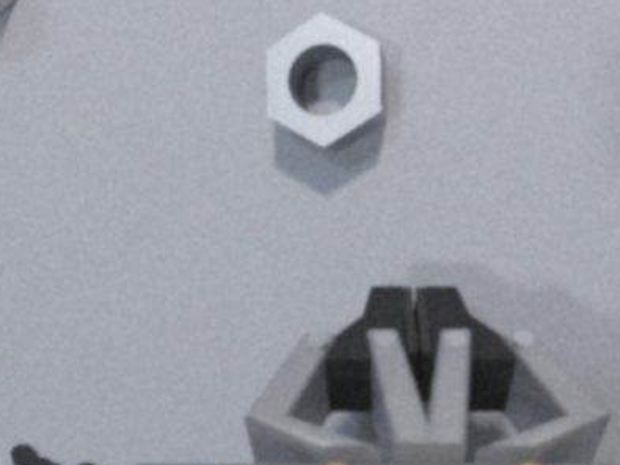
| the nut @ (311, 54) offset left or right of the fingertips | 3cm to the left. |
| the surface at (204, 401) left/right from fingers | 7cm to the left. |
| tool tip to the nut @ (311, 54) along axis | 5cm. |
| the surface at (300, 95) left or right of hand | Left. |
